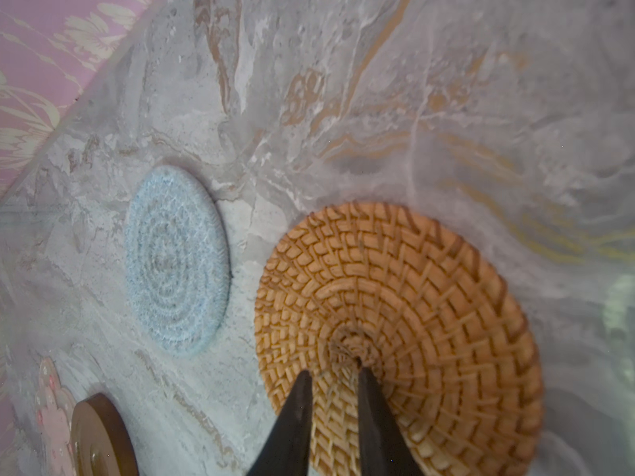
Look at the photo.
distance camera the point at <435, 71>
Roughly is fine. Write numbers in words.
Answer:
Eight centimetres
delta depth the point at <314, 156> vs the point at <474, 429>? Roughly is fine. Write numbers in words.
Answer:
Three centimetres
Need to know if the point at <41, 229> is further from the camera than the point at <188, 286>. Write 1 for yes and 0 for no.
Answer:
1
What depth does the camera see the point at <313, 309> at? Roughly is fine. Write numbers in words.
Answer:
Eleven centimetres
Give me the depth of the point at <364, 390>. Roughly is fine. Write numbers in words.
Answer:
Eight centimetres
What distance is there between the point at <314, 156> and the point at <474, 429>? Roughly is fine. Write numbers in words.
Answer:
Ten centimetres
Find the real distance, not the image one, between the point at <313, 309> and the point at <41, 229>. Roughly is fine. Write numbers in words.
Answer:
Thirty-eight centimetres
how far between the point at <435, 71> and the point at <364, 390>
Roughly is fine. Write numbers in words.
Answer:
Ten centimetres
